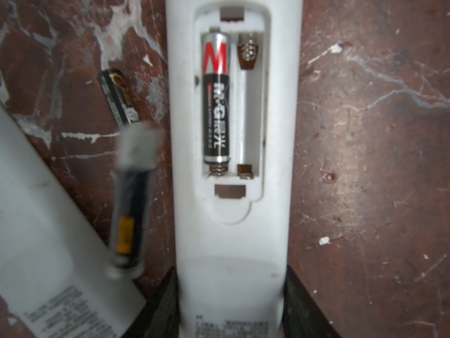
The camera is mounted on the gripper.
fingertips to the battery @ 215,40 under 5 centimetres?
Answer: Nope
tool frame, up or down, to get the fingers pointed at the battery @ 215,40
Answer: Up
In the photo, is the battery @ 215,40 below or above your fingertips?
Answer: Above
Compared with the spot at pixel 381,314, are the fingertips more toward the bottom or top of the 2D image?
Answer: Top
